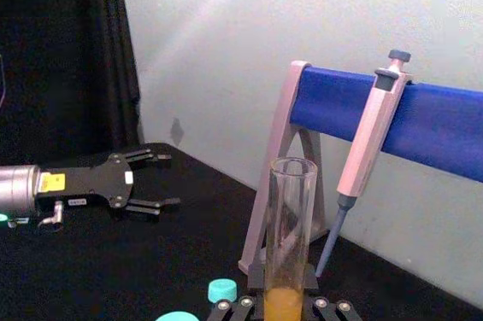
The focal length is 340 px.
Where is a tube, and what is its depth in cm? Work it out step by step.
Location: (283, 303)
Edge pixels: (266, 248), (307, 252)
Size in the image = sqrt((307 - 266)^2 + (252 - 248)^2) = 41 px
True size ≈ 1.6 cm
Distance from the camera = focal length * true size / size in the image = 340 * 1.6 / 41 = 13.3 cm
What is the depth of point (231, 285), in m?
0.255
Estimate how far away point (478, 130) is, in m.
0.261
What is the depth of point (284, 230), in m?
0.122
